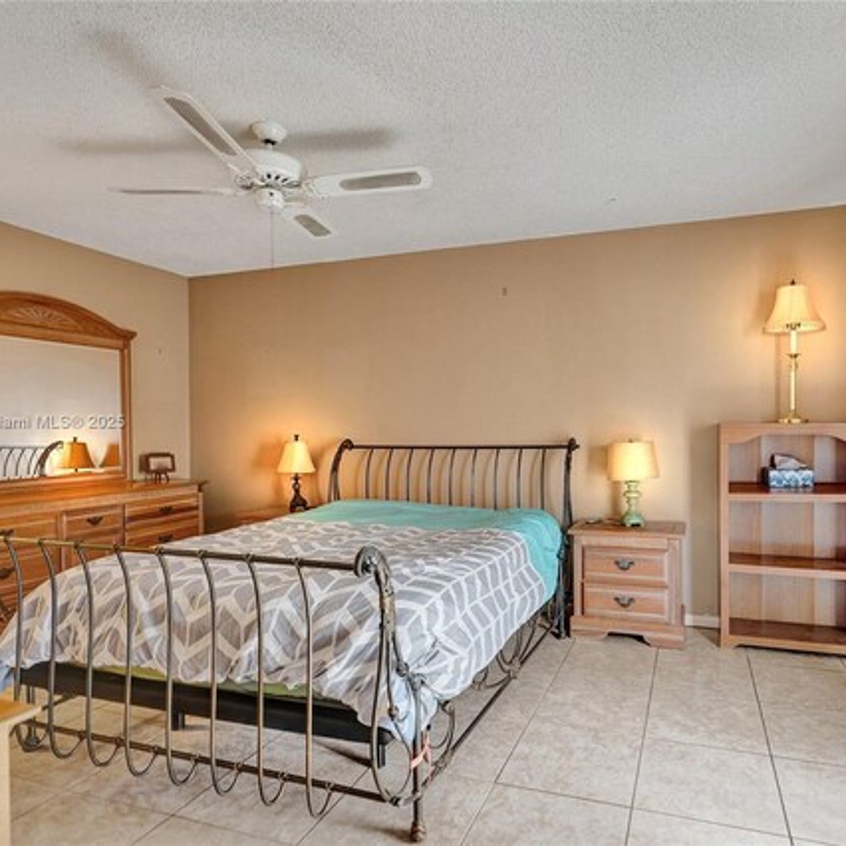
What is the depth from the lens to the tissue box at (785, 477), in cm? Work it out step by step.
Edge pixels: (763, 479), (814, 479)
Real span parallel to the image plane ≈ 30.7 cm
Apparent span = 814 - 763 = 51 px
Focal length ≈ 570 px
Distance from the camera = focal length × real span / apparent span = 570 × 30.7 / 51 = 343.1 cm
